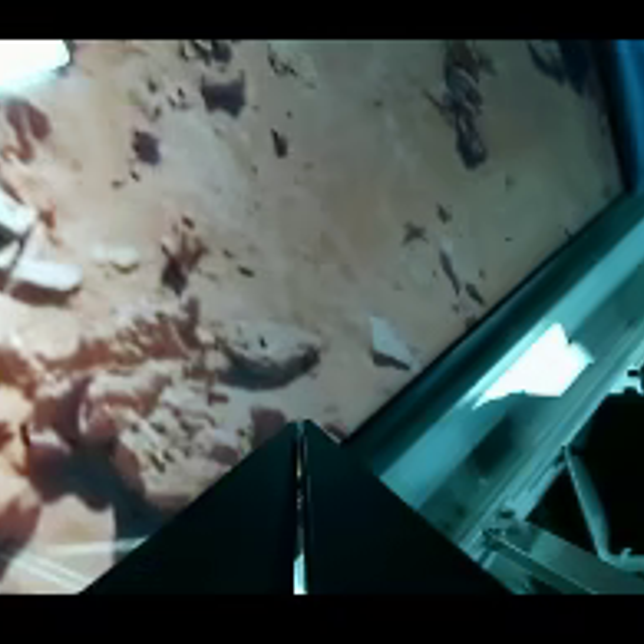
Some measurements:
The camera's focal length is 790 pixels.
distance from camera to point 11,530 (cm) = 36
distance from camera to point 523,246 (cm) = 69
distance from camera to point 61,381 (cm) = 38
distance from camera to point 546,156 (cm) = 71
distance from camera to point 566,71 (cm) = 74
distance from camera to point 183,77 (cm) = 44
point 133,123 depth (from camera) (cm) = 41
